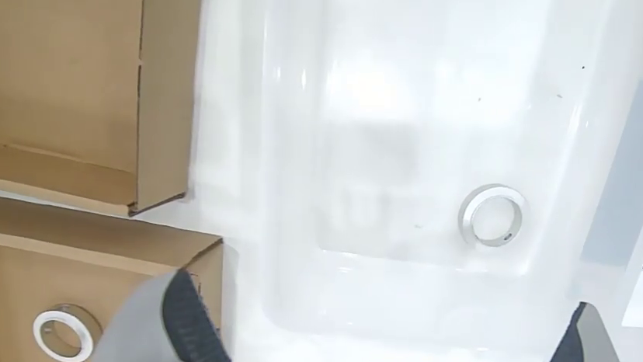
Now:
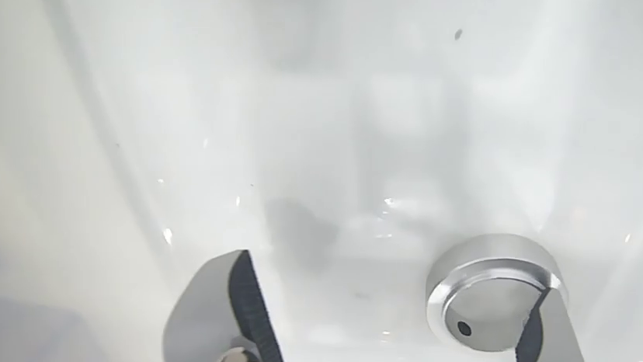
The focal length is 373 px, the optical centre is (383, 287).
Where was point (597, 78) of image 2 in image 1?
[528, 120]
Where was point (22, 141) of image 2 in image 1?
[259, 118]
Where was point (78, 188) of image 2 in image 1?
[278, 148]
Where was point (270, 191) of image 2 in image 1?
[385, 159]
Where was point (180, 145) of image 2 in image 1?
[348, 131]
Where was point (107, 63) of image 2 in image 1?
[329, 89]
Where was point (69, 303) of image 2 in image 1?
[221, 229]
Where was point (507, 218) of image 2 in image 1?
[494, 181]
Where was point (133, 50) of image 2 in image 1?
[345, 86]
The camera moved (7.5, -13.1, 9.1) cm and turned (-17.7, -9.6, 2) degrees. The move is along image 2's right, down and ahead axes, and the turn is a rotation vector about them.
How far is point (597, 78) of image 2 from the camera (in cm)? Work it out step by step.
Same point in image 1: (528, 120)
Lens distortion: too large to triangulate
Depth by eye ~ 9.2 cm
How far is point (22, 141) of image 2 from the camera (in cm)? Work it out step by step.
Same point in image 1: (259, 118)
Lens distortion: too large to triangulate
Depth by eye ~ 12.0 cm
